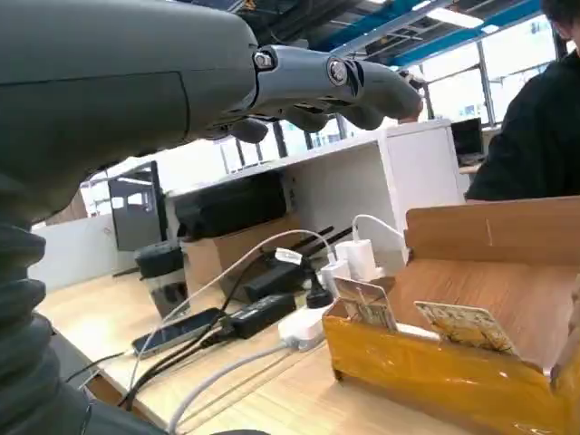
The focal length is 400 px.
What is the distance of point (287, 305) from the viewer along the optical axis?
2.096 feet

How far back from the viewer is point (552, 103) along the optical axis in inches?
26.36

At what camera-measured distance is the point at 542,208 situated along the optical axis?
0.357 meters

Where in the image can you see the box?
(502, 362)

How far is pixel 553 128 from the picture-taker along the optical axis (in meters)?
0.668

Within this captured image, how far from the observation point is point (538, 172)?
676 mm

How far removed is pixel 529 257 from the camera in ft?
1.236

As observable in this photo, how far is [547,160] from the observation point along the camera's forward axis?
68.0 cm

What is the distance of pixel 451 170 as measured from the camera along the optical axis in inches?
27.72
